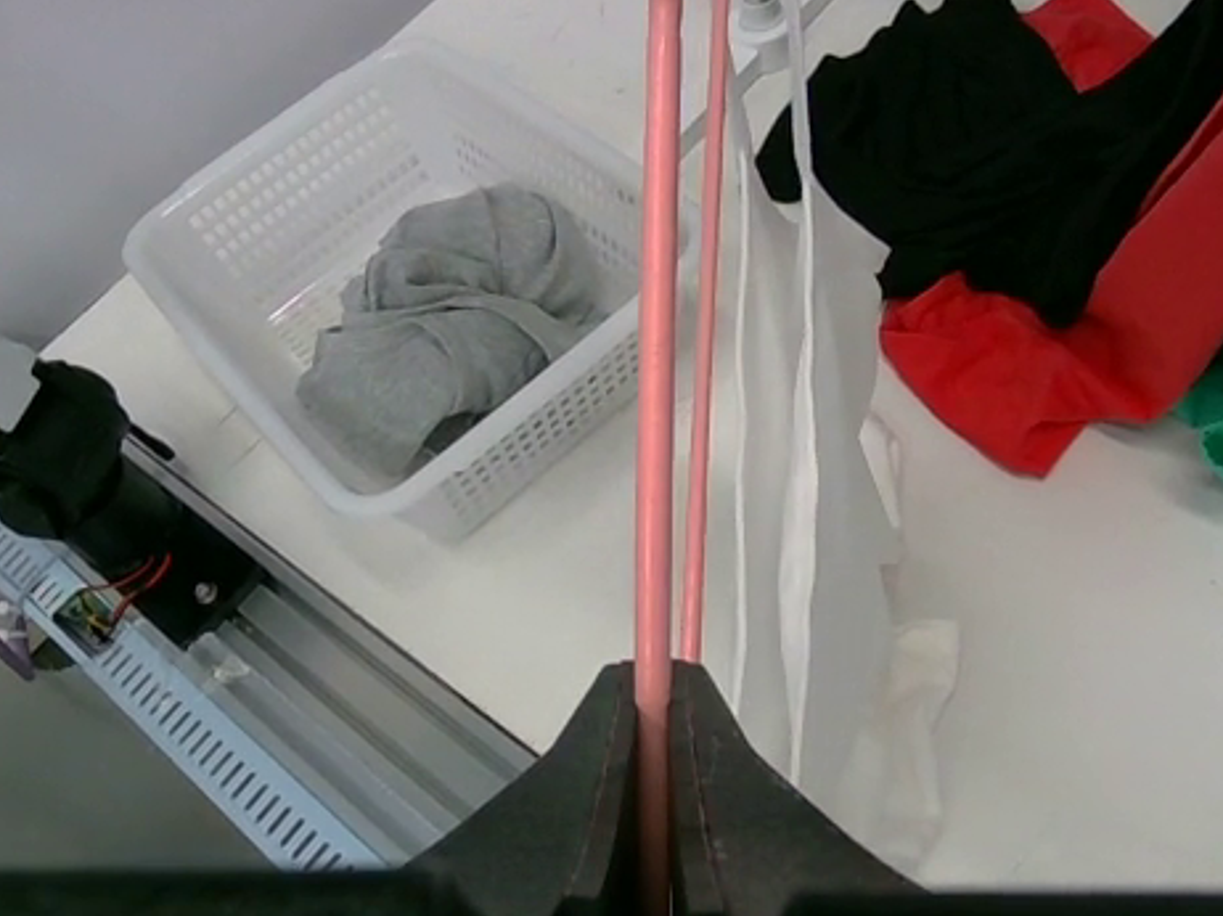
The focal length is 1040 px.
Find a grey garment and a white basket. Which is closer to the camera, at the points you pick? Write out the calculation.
Grey garment: pixel (480, 292), depth ≈ 62.5 cm
White basket: pixel (244, 260), depth ≈ 73.6 cm
Compare the depths: 62.5 < 73.6
Answer: grey garment
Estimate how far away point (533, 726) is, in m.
0.563
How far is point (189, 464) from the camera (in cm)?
71.8
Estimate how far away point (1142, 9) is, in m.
0.742
